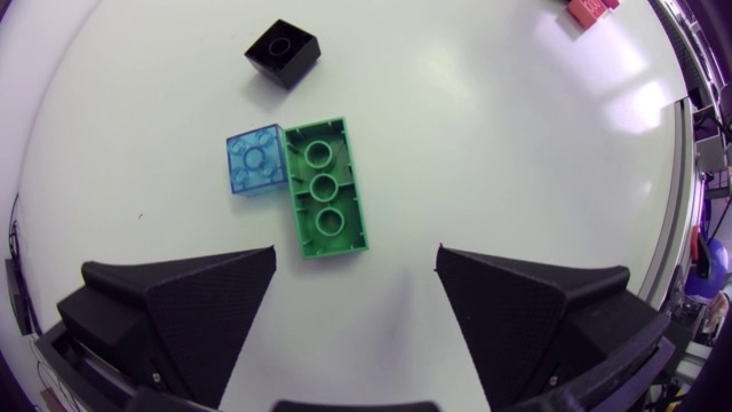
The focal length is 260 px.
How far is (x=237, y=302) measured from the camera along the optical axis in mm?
76

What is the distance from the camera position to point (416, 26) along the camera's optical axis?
5.80 inches

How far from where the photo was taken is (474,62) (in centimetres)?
14.3

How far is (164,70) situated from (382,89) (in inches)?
7.04

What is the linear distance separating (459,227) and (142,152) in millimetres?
228

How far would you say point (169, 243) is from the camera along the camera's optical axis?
0.143m

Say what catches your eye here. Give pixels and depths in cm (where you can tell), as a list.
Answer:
- small black brick (281,52): 13.5 cm
- long green brick (324,187): 12.3 cm
- small clear-blue brick (254,159)

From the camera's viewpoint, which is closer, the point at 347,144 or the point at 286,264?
the point at 347,144

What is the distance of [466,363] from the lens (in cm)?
12.6

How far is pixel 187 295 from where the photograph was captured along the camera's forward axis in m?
0.051

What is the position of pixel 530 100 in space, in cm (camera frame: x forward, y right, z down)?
(13.9, 11.9, -5.8)

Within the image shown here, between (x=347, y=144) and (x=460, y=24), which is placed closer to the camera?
(x=347, y=144)

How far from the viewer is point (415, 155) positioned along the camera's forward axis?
5.50 inches

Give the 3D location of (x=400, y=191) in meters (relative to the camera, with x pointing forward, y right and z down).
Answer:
(0.138, 0.025, 0.003)

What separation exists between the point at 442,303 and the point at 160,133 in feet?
0.726

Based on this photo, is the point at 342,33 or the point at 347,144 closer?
the point at 347,144

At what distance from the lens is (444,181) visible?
0.138m
